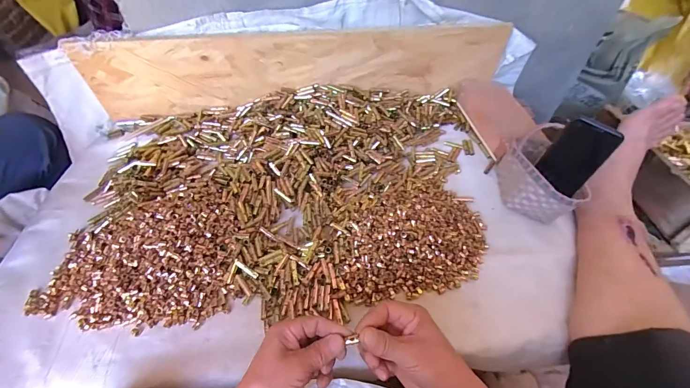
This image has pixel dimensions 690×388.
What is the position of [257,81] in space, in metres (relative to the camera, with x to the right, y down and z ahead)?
(-0.199, -0.254, 0.735)

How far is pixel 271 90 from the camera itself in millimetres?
752

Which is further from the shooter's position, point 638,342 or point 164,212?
point 164,212

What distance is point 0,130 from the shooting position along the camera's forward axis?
699mm

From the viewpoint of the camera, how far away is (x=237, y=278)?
50.7 cm

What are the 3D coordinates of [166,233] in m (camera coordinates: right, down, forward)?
(-0.281, 0.062, 0.510)

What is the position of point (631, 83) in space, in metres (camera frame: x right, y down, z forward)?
(1.203, -0.465, 1.363)

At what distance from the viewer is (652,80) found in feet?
4.49

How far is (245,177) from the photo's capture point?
0.63 metres

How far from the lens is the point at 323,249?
0.53 m

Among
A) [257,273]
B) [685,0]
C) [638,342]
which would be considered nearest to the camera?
[638,342]

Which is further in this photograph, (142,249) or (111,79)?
(111,79)

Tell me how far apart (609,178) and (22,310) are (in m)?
1.00

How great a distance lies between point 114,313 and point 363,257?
1.246 feet

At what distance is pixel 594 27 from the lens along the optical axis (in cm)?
74.5

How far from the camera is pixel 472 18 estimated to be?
672mm

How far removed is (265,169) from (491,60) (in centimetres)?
57.5

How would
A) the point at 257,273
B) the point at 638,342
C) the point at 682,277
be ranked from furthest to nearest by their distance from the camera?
the point at 682,277 → the point at 257,273 → the point at 638,342

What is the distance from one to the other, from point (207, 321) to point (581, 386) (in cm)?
50.4

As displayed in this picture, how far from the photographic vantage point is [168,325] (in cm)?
47.5

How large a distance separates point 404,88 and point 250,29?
367 millimetres

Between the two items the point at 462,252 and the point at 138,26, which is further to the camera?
the point at 138,26

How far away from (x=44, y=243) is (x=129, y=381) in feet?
1.05
